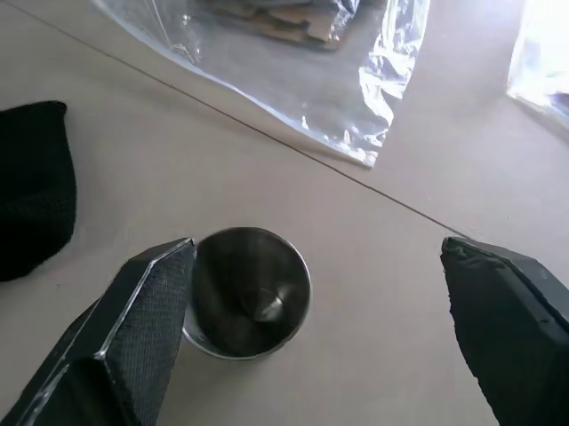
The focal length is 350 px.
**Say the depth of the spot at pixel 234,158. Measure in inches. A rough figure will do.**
11 inches.

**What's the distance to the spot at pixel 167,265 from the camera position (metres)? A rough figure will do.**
0.08 metres.

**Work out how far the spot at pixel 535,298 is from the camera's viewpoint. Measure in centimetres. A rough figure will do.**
7 centimetres.

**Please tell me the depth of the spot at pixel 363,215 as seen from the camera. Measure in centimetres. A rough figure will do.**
26 centimetres.

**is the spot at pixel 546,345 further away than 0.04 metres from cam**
Yes.

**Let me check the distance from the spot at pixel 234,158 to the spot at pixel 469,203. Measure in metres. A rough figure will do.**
0.19 metres.

